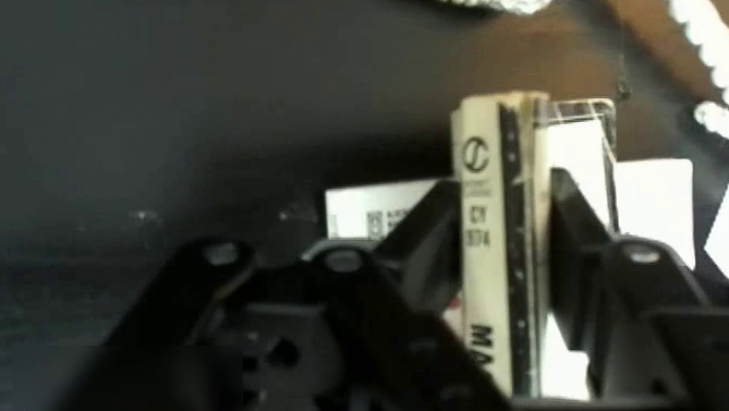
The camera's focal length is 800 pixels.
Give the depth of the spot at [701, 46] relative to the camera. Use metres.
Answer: 0.28 metres
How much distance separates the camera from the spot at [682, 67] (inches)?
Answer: 12 inches
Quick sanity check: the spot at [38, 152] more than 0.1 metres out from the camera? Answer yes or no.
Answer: Yes
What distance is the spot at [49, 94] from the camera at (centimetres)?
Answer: 16 centimetres
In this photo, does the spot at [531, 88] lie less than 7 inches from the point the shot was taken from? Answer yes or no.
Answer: No
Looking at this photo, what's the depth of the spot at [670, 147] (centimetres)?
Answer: 29 centimetres
